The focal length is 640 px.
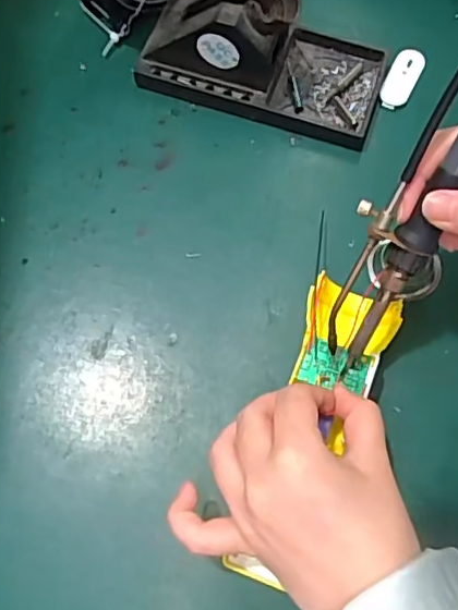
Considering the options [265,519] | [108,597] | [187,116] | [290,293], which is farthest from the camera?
[187,116]

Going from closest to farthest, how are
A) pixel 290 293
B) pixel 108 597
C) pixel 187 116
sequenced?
1. pixel 108 597
2. pixel 290 293
3. pixel 187 116

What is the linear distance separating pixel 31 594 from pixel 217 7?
341mm

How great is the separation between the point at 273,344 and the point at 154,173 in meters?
0.137

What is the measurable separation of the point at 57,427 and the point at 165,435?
0.061 metres

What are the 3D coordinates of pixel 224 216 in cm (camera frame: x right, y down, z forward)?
(-0.3, -5.7, 40.5)

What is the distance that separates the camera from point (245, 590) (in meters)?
0.335

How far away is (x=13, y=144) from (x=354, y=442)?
291 millimetres

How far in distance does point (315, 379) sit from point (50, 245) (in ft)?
0.603

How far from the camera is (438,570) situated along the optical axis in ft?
0.873

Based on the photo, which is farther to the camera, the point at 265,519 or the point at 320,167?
the point at 320,167

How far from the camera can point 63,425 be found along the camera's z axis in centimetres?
36.8

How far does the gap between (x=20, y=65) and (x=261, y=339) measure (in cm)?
26.0

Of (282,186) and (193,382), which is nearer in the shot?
(193,382)

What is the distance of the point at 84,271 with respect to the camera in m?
0.395

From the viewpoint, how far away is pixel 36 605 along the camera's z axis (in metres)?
0.341

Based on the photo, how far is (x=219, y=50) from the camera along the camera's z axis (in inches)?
15.31

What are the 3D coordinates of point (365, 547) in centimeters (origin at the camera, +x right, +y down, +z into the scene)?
(5.5, 9.7, 26.1)

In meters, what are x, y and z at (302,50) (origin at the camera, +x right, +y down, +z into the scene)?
(0.051, -0.177, 0.436)

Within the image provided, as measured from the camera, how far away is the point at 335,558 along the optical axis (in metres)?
0.263

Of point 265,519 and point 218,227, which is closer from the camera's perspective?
point 265,519

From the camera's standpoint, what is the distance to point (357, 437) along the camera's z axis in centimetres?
30.4

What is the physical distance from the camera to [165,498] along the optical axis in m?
0.352
